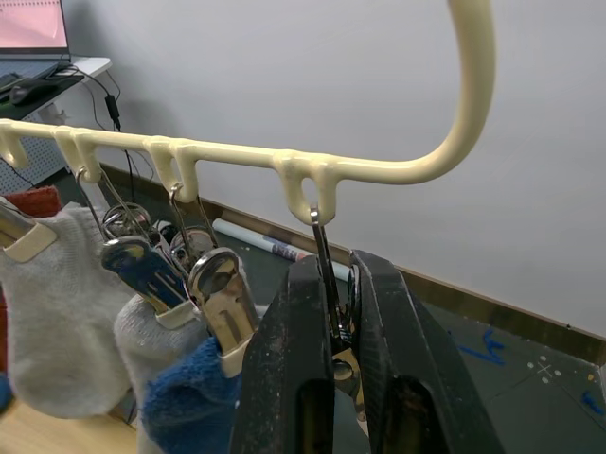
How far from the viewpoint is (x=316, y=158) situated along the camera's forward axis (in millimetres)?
96

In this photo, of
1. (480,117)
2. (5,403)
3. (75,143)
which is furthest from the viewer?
(5,403)

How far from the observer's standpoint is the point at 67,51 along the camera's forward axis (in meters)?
1.015

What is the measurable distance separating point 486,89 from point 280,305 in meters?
0.062

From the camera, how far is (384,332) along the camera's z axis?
0.217 feet

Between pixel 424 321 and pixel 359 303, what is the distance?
0.63 inches

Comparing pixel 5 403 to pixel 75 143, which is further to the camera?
pixel 5 403

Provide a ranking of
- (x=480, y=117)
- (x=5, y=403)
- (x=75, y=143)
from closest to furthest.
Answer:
(x=480, y=117), (x=75, y=143), (x=5, y=403)

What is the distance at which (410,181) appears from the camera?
0.303 feet

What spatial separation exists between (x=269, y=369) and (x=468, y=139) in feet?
0.201

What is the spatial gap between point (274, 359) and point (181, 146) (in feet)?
0.260

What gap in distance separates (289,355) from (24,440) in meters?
0.392

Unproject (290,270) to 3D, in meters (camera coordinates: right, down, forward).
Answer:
(-0.003, 0.010, 0.085)

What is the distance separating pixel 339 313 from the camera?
8.9 centimetres

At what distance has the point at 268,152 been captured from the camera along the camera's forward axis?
102mm

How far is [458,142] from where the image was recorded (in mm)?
80

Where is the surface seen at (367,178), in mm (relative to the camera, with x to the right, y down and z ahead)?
(16, -13, 96)

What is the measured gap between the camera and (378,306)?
0.235 ft

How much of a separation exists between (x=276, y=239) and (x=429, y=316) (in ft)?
4.005

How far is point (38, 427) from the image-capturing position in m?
0.328

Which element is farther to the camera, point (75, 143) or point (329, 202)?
point (75, 143)

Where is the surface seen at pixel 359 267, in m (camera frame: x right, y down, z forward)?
(0.013, 0.009, 0.089)
